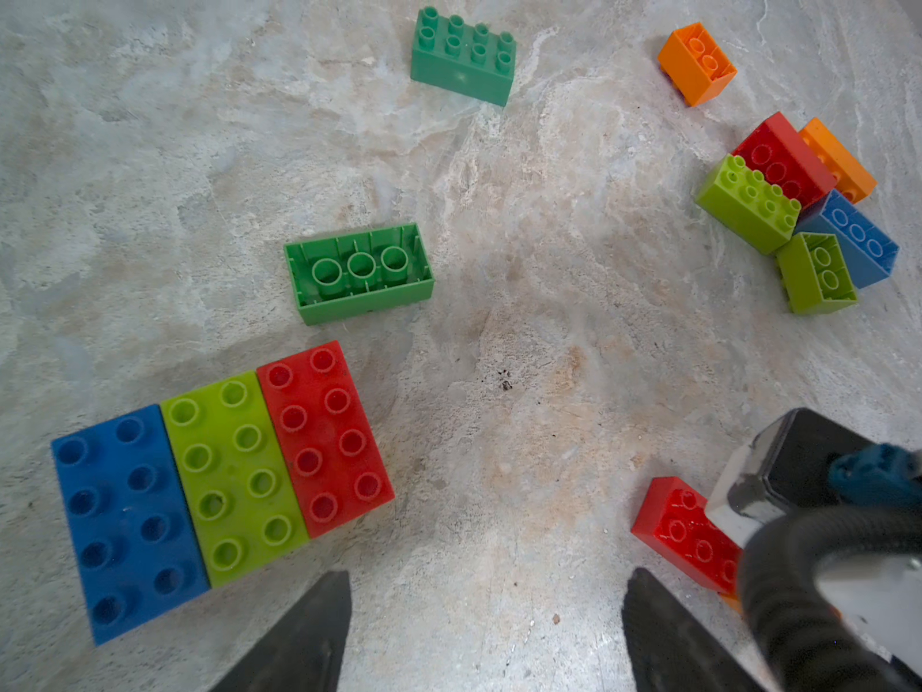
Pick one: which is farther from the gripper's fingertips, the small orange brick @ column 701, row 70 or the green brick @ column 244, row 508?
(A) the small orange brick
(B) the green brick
A
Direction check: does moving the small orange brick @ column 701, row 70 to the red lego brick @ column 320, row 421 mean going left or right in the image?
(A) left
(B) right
A
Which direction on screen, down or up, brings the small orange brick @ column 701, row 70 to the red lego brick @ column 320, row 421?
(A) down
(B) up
A
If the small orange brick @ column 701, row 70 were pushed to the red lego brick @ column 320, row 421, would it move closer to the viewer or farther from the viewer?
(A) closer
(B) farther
A
